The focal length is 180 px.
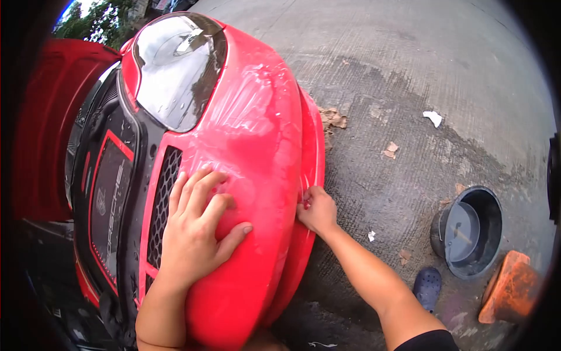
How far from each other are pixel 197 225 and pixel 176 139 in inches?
5.92

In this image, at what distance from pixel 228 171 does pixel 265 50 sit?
0.309 m

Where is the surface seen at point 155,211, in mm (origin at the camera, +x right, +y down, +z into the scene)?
(-217, 53, 236)

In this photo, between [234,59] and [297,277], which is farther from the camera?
[297,277]

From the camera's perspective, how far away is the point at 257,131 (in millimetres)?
288

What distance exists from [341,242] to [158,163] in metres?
0.398

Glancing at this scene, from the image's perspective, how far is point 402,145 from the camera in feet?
2.052

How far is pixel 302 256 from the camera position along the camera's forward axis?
19.19 inches

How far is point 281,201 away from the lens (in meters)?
0.291

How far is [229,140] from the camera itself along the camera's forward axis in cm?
27.1

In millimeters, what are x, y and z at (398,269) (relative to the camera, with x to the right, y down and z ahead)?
(424, 344, 526)

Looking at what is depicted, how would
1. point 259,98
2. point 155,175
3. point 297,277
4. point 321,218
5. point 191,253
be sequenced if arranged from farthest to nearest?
point 297,277 → point 321,218 → point 259,98 → point 155,175 → point 191,253

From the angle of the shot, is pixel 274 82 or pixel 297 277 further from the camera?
pixel 297 277

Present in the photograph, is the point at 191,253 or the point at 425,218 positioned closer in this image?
the point at 191,253

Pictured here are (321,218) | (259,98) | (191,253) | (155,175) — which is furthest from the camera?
(321,218)

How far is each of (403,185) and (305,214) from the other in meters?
0.440

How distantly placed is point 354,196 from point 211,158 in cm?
57.2

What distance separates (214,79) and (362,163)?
0.616 meters

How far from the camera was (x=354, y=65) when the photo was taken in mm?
778

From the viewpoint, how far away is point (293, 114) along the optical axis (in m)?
0.334

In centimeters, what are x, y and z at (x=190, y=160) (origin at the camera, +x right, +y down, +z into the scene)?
(-14.9, -2.9, 25.0)

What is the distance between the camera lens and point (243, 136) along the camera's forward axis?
280 mm

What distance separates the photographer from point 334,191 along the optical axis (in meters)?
0.717
